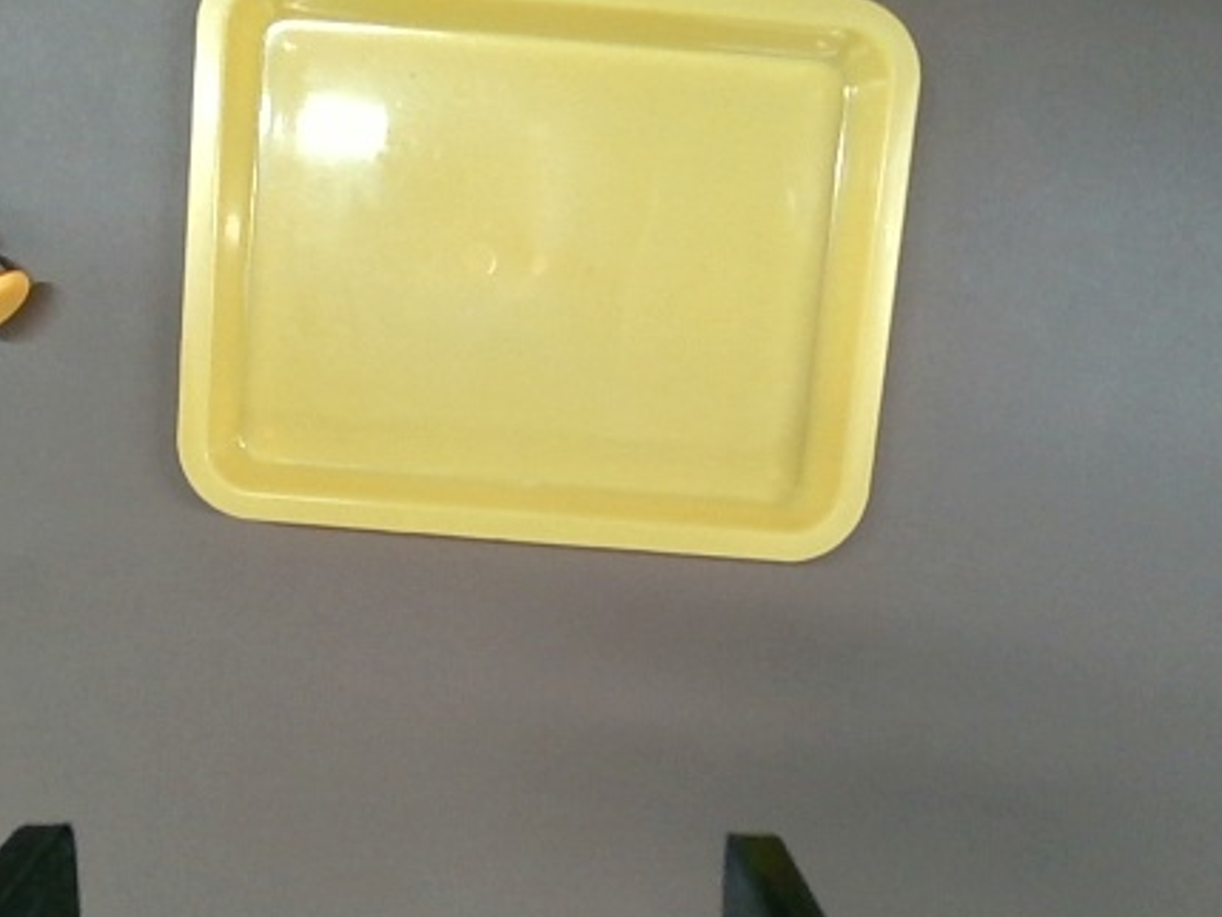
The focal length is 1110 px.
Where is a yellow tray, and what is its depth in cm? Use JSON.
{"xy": [542, 246], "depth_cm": 54.2}
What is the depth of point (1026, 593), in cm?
56.5
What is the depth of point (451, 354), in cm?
54.9
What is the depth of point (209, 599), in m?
0.566
